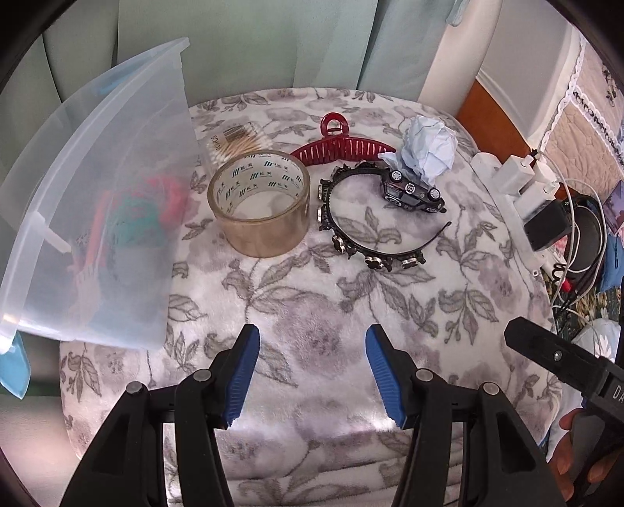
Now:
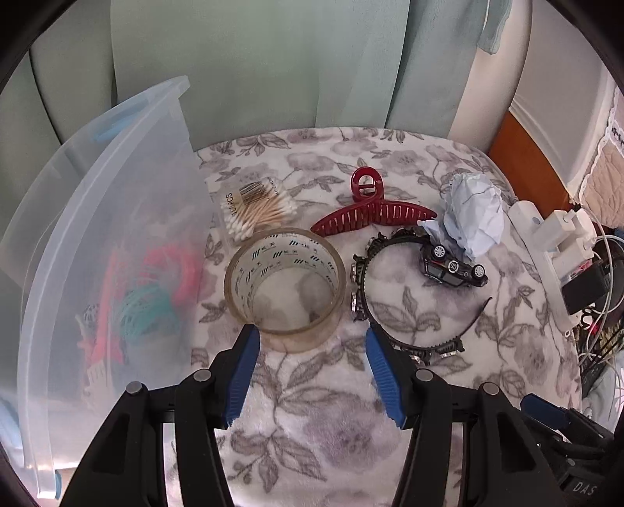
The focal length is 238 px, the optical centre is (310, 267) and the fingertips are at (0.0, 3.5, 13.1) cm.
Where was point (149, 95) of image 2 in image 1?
[152, 52]
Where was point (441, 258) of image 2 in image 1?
[398, 181]
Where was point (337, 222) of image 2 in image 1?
[307, 155]
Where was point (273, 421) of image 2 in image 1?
[245, 321]
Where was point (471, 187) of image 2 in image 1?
[422, 122]
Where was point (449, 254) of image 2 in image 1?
[405, 179]
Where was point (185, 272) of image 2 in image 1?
[172, 200]
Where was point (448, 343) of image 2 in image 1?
[409, 253]
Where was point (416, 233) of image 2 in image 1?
[378, 166]
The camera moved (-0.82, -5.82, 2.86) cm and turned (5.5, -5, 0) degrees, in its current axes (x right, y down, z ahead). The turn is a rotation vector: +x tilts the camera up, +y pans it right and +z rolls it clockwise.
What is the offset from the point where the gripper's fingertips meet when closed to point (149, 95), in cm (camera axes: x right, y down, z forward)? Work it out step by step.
In image 1: (152, 52)
Lens distortion: too large to triangulate
Estimated depth ≈ 14.2 cm
Right of the camera ≈ -15.4 cm
Down from the camera ≈ -16.4 cm
From the fingertips = (right, down, depth) - fingertips = (-15.4, -16.4, 14.2) - (0.0, 3.5, 13.1) = (-15.4, -19.9, 1.1) cm
Between the fingers? no
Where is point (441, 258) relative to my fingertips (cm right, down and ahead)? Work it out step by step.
In image 1: (398, 181)
Lens distortion: too large to triangulate
Estimated depth ≈ 18.8 cm
Right of the camera ≈ 11.5 cm
Down from the camera ≈ -0.7 cm
From the fingertips = (right, down, depth) - fingertips = (11.5, -0.7, 18.8) - (0.0, 3.5, 13.1) = (11.5, -4.2, 5.7) cm
Between the fingers? no
